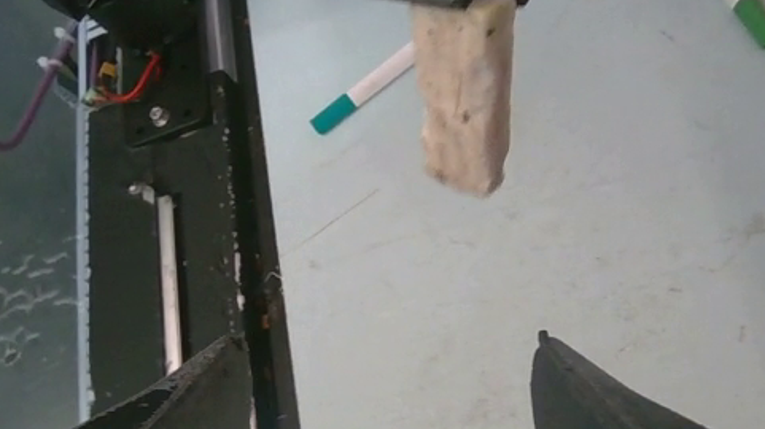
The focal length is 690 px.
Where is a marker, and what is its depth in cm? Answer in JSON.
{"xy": [740, 0], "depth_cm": 37.1}
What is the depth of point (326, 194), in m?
0.44
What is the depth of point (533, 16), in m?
0.42
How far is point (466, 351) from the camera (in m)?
0.38
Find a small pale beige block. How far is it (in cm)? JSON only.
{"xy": [463, 37], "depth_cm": 14.0}
